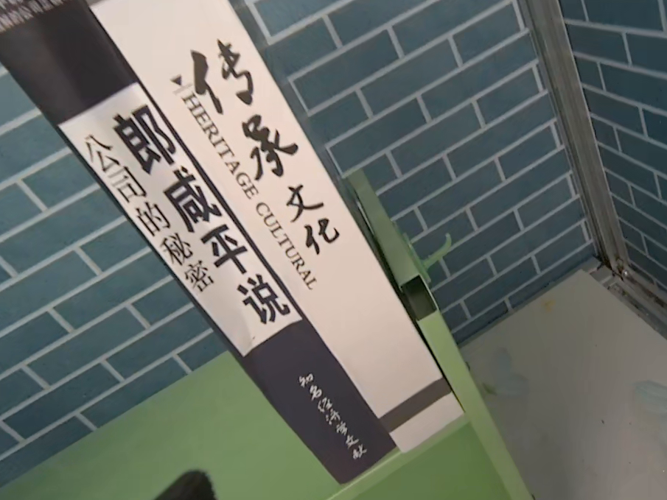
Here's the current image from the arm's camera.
Comparing the spot at pixel column 259, row 372 and the spot at pixel column 39, row 37, the more distant object is the spot at pixel column 259, row 372.
The spot at pixel column 224, row 88 sits 20.1 centimeters from the camera.
The camera is separated from the spot at pixel column 651, row 182 by 52.9 centimeters.
As for the spot at pixel column 662, row 388 and the spot at pixel column 601, row 177, the farther away is the spot at pixel column 601, row 177.
